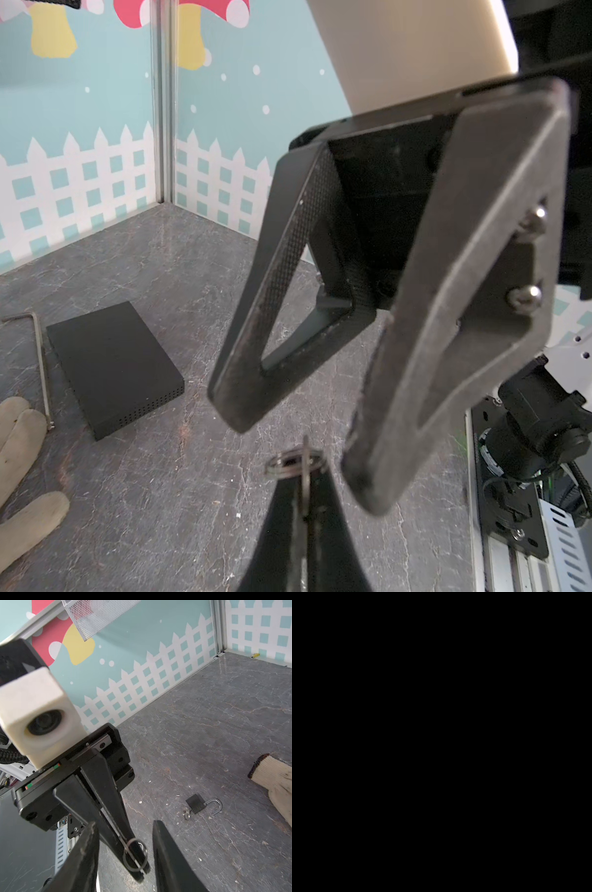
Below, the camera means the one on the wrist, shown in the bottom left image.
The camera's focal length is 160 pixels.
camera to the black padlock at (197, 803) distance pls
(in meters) Roughly 0.362 m
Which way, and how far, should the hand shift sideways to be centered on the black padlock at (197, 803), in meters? Right by 0.161 m
